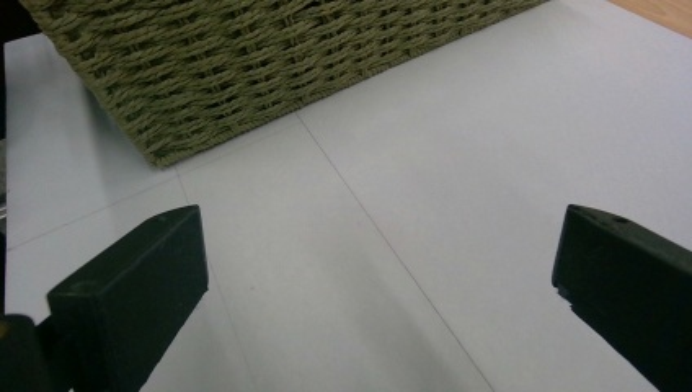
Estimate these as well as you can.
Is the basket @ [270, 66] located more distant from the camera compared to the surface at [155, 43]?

yes

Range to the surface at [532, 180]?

about 21.8 cm

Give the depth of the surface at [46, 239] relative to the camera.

about 21.6 cm

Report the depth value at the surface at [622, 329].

about 7.4 cm

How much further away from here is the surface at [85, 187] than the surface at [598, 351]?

about 7.4 cm

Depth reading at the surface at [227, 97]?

about 22.2 cm

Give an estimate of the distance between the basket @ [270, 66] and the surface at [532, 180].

about 17.8 cm

